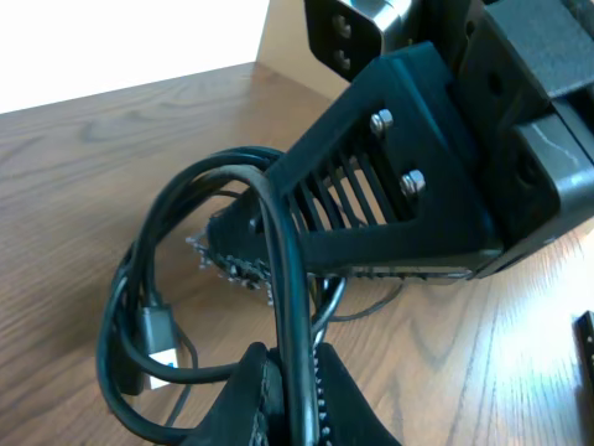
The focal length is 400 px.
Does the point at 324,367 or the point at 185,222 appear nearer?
the point at 324,367

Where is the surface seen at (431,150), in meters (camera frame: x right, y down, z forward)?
(0.034, -0.019, 0.104)

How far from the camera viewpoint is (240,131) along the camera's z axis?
2.122 feet

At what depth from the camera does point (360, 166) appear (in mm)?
123

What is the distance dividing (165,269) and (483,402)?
1.054ft

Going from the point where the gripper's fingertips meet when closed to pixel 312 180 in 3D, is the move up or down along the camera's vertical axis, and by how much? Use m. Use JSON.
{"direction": "up", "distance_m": 0.047}

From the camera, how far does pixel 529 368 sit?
0.43m

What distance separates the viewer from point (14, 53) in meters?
0.45

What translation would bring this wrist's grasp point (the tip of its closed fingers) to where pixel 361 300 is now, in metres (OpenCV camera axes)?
(0.071, 0.049, 0.334)

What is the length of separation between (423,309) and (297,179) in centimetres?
37.6

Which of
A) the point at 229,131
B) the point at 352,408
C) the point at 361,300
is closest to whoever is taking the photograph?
the point at 352,408

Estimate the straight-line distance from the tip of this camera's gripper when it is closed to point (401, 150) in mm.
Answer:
63

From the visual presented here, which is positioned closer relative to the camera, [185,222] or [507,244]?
[507,244]

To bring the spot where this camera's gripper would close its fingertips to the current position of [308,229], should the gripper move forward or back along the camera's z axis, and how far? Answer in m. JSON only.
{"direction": "forward", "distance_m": 0.030}

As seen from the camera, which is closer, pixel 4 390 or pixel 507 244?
pixel 507 244

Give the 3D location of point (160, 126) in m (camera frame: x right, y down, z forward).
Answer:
(-0.196, -0.137, 0.572)

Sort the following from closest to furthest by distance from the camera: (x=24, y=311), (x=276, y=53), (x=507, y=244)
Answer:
(x=507, y=244)
(x=24, y=311)
(x=276, y=53)

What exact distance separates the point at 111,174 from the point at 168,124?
6.27 inches

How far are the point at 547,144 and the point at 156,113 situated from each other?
604 mm

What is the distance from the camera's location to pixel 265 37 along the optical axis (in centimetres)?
91.8

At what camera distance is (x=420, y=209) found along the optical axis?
10.4 centimetres

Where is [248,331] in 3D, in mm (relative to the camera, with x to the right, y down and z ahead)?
(-43, 94, 349)

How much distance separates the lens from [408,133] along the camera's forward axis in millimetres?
108

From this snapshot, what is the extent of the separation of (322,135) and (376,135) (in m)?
0.02

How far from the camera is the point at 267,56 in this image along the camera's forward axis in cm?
93.7

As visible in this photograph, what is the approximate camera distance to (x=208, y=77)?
78.3 centimetres

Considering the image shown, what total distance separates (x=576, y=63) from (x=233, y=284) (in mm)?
340
